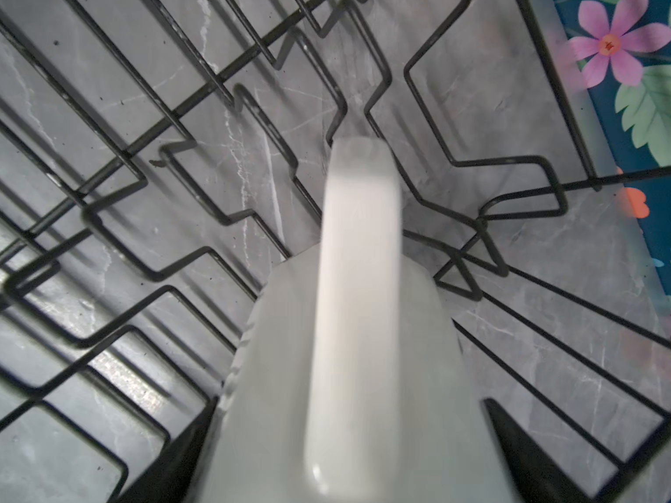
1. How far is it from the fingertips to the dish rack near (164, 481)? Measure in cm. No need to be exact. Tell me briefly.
About 5 centimeters from the dish rack.
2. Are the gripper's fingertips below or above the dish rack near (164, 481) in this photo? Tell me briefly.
The gripper's fingertips appear above the dish rack near (164, 481) in the photo.
